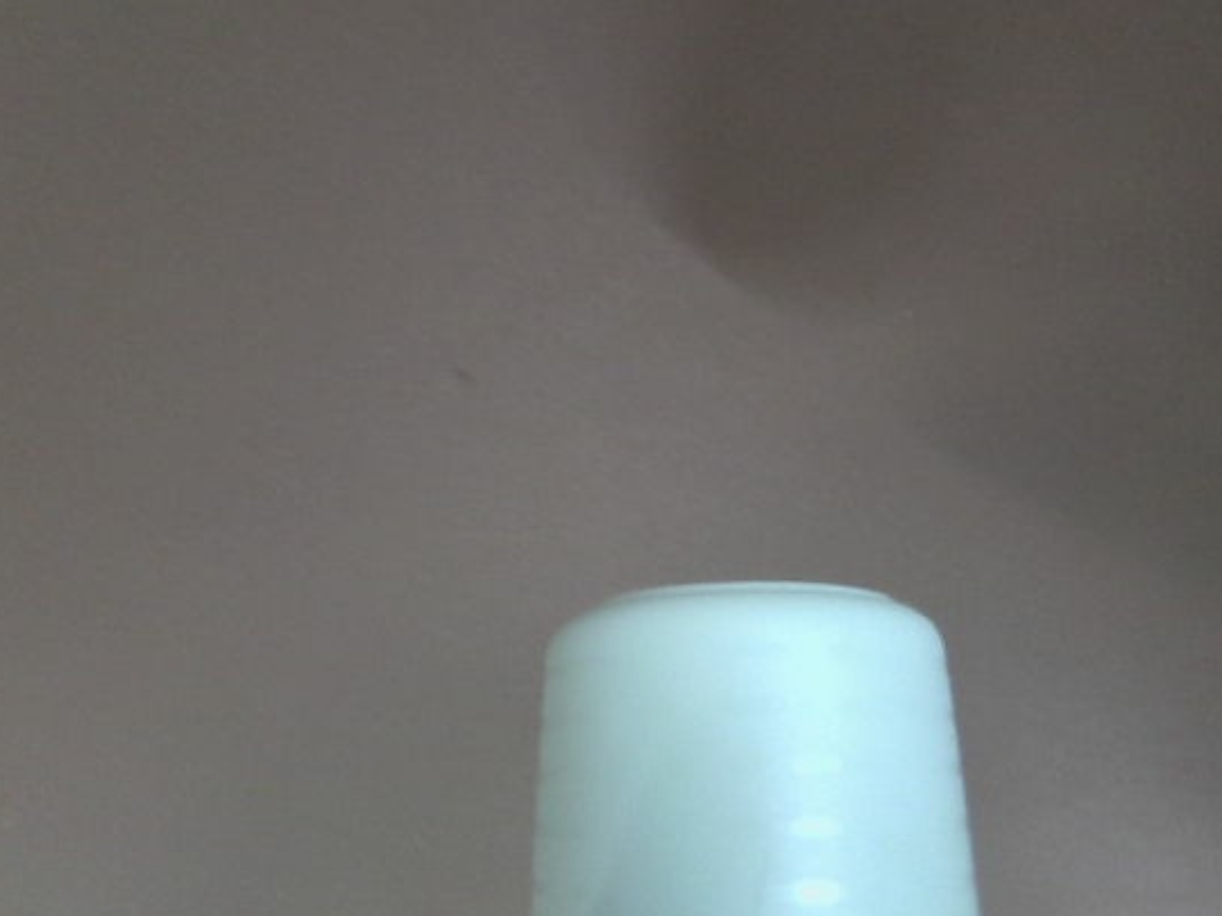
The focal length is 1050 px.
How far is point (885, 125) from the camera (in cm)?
14.2
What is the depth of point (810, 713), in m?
0.111
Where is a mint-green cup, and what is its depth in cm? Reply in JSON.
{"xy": [753, 833], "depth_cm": 10.5}
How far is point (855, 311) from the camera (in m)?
0.171
